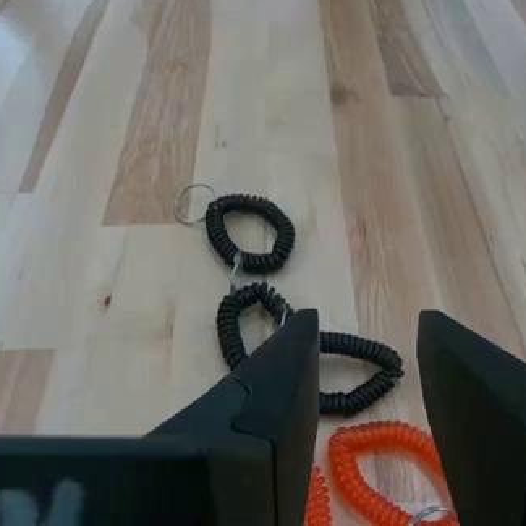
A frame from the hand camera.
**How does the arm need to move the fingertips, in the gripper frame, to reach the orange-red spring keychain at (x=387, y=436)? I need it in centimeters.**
1.7 cm to the right, 9.5 cm down, 7.6 cm forward

